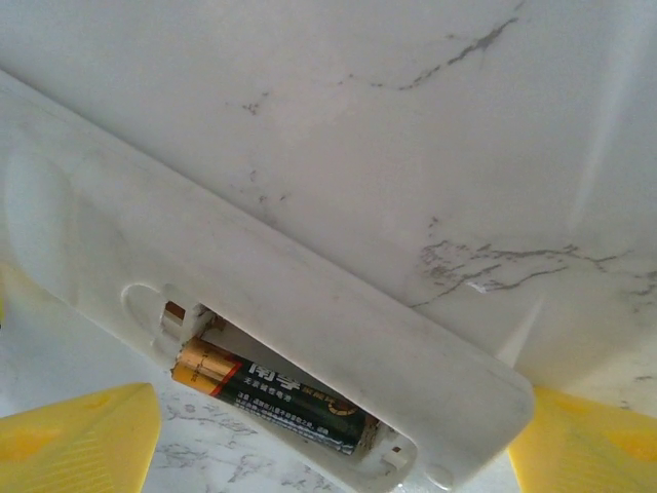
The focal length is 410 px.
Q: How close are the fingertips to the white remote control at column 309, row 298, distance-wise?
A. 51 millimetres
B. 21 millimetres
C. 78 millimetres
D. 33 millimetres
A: D
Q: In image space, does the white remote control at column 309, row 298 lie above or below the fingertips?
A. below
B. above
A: B
